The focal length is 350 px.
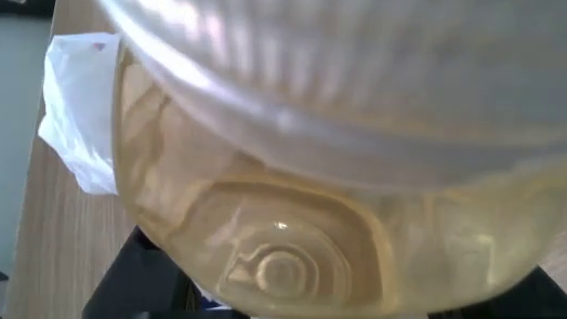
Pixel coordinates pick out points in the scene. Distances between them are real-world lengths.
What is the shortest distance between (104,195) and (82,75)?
0.407 ft

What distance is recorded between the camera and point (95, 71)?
348 mm

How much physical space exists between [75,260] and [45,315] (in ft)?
0.163

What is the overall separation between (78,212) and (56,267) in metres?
0.059

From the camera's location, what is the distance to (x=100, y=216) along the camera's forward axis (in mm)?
347

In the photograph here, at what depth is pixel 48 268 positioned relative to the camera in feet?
0.990

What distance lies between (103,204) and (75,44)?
0.164 meters

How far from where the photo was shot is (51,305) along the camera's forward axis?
0.933 feet

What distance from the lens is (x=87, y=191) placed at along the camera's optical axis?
0.359 metres

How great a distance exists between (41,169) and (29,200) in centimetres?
4.0

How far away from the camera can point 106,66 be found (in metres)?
0.354

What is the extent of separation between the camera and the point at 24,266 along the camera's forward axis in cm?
29.8

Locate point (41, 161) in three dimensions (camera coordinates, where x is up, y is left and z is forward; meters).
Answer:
(-0.002, 0.261, 0.368)

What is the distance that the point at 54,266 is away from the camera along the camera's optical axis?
12.01 inches

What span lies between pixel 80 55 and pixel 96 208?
6.10 inches

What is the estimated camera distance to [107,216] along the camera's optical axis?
349 millimetres

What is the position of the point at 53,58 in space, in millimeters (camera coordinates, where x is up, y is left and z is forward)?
(97, 220, 327)

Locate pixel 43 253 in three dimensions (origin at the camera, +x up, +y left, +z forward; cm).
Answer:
(-8.5, 21.7, 30.9)
